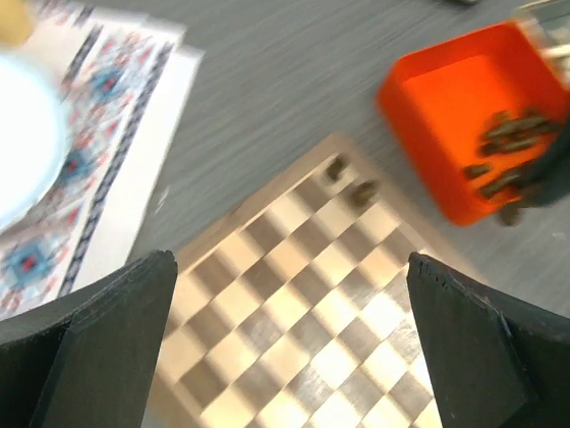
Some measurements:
[INFO] depth of the spot at (32,188): 33.5cm.
[INFO] depth of the spot at (430,313): 12.4cm.
[INFO] distance from the spot at (325,312) to the spot at (364,375): 6.0cm.
[INFO] the spot at (325,312) observed depth: 34.2cm.
[INFO] point-to-point distance the spot at (268,331)–the spot at (430,313): 22.6cm.
